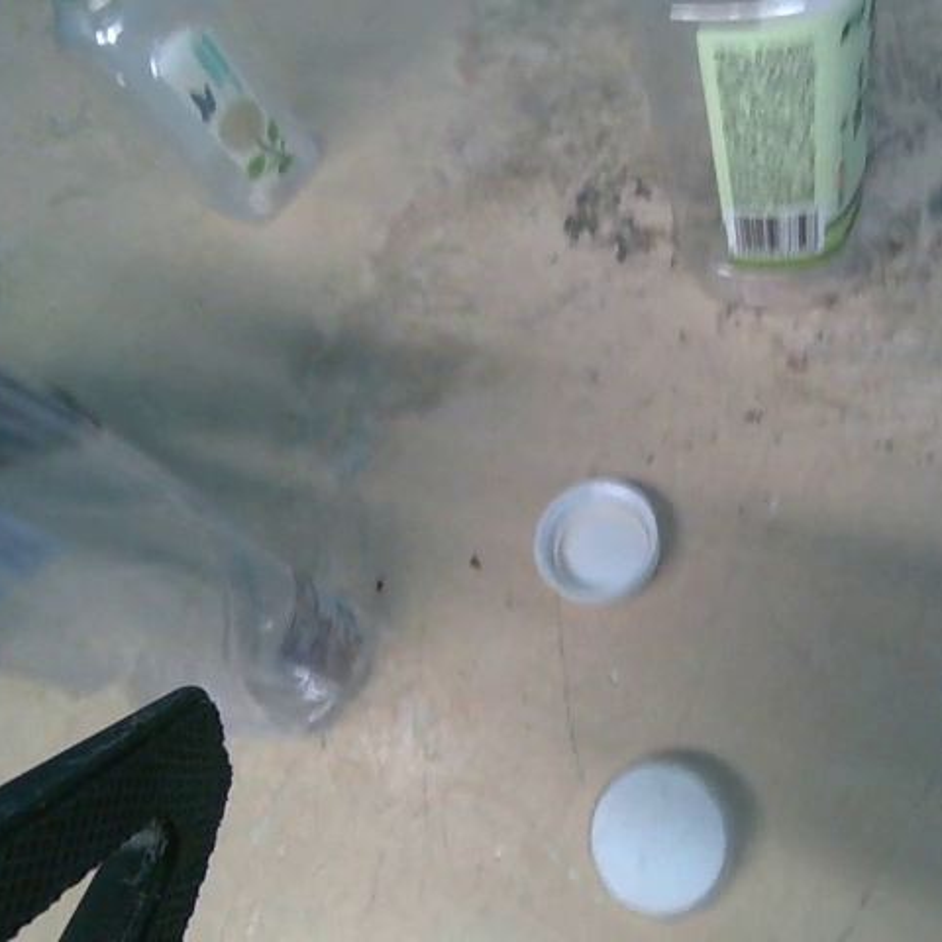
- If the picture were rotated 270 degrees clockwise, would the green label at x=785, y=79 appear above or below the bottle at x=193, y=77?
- above
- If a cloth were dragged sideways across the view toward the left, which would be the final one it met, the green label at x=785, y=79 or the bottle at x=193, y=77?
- the bottle
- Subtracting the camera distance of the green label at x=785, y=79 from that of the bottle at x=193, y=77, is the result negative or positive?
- positive
